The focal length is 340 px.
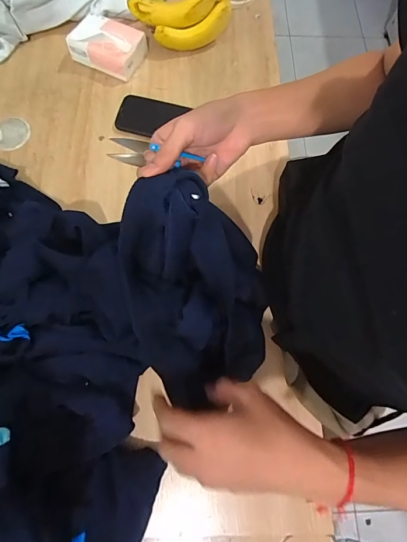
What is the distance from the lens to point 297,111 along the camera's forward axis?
374mm

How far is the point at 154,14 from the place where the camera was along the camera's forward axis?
0.552 meters

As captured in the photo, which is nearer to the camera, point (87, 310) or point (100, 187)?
point (87, 310)

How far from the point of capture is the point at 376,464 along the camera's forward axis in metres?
0.318

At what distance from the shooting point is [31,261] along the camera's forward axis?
1.595 feet

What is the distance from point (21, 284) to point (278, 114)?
0.412 m

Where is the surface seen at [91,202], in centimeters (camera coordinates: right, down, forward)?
(-18.4, -12.3, 55.6)

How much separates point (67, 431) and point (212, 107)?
0.415 m

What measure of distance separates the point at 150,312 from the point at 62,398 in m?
0.158

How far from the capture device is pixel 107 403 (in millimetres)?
480

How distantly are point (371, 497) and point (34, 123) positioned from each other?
0.692 metres

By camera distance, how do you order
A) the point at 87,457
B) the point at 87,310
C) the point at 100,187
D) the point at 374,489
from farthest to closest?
the point at 100,187 → the point at 87,310 → the point at 87,457 → the point at 374,489

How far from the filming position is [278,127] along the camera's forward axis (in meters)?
0.374

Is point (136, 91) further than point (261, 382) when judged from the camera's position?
Yes

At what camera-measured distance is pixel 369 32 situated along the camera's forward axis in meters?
1.626

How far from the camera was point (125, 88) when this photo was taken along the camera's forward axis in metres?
0.596

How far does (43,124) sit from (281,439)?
60.4 centimetres

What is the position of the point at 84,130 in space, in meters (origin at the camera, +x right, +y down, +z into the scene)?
(-0.216, -0.264, 0.582)

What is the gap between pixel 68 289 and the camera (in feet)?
1.636

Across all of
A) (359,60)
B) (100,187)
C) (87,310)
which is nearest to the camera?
(359,60)

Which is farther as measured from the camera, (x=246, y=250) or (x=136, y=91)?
(x=136, y=91)

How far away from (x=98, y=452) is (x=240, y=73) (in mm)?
659

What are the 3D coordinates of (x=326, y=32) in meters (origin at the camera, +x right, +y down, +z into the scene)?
(0.697, -1.356, 1.638)
